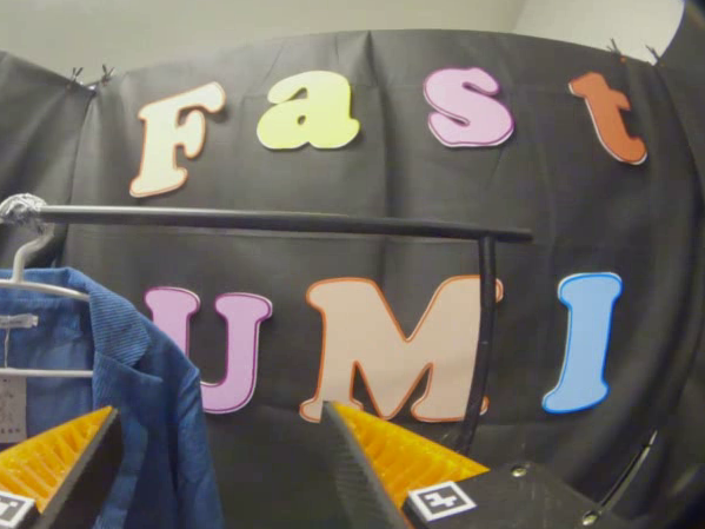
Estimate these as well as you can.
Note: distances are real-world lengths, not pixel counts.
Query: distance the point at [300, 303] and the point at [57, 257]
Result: Around 66.8 centimeters.
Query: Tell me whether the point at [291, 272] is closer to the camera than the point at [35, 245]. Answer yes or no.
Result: No.
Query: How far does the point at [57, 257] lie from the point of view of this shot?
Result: Around 74.7 centimeters.
